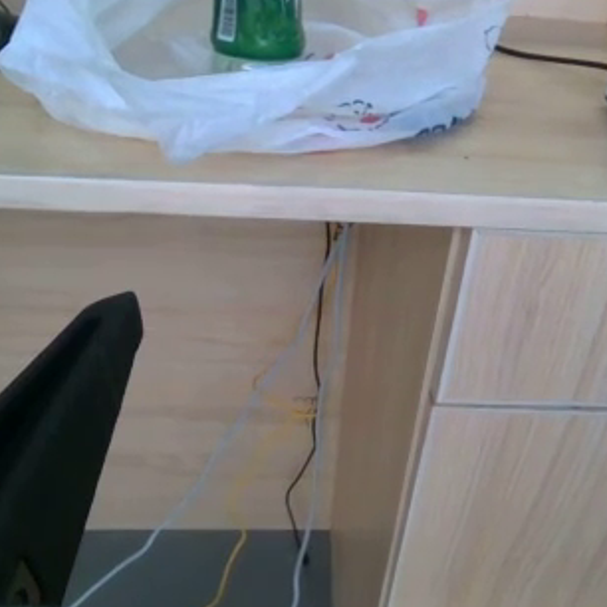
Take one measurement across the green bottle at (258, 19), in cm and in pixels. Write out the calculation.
Real span ≈ 5.7 cm
Edge pixels: (215, 19), (300, 19)
Apparent span = 300 - 215 = 85 px
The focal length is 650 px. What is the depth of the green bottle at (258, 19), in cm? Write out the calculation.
Distance = focal length × real span / apparent span = 650 × 5.7 / 85 = 43.6 cm
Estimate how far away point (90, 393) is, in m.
0.104
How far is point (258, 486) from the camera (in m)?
1.117
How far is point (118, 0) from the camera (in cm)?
44.7
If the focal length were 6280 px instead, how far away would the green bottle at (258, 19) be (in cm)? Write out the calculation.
Distance = focal length × real span / apparent span = 6280 × 5.7 / 85 = 421.1 cm
